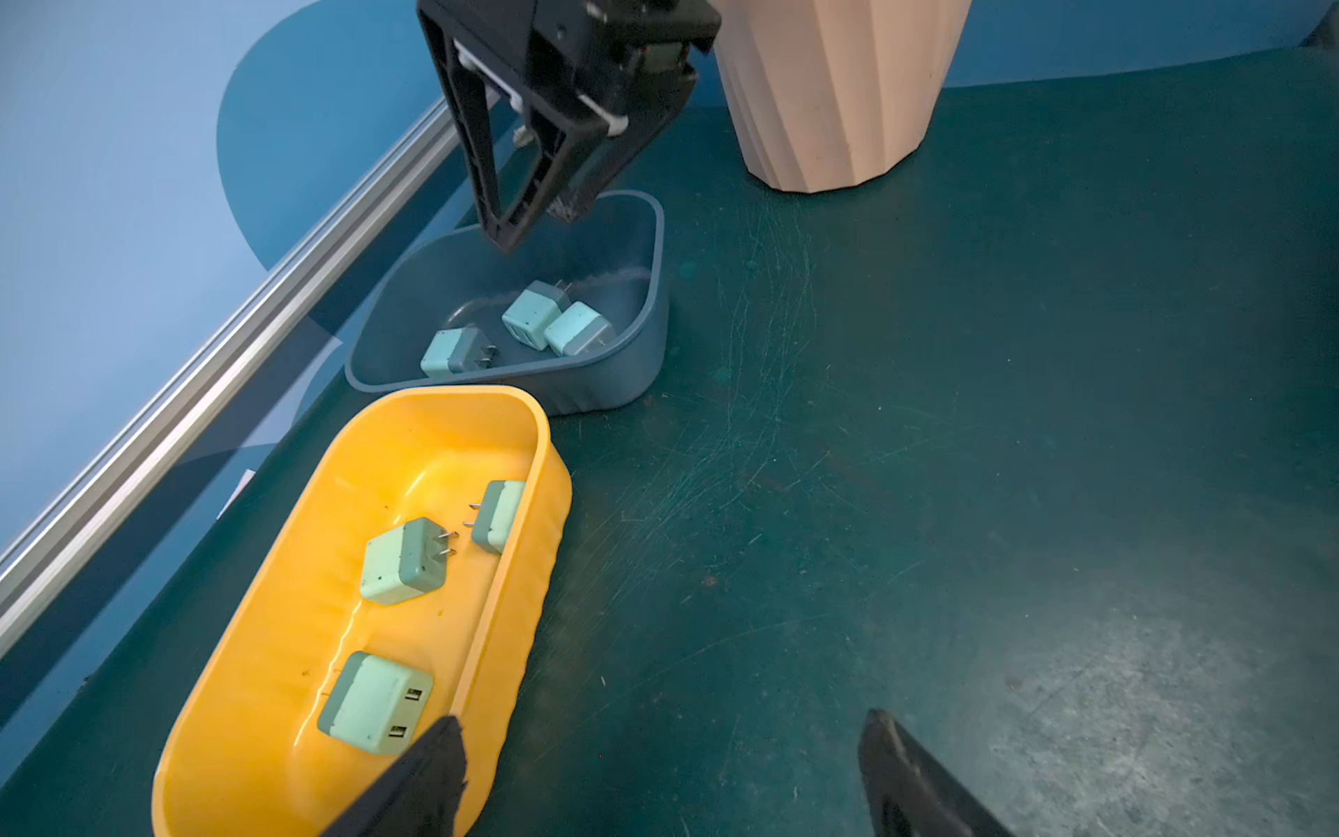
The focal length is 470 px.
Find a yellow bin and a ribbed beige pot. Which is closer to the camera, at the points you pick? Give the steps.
Yellow bin: pixel (253, 774), depth ≈ 24.0 cm
Ribbed beige pot: pixel (834, 71), depth ≈ 30.3 cm
Depths: 24.0 < 30.3
Closer to the camera: yellow bin
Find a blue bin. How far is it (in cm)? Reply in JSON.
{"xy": [457, 283], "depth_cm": 42.2}
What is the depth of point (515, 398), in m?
0.277
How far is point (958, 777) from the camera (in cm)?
19.2
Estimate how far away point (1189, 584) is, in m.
0.201
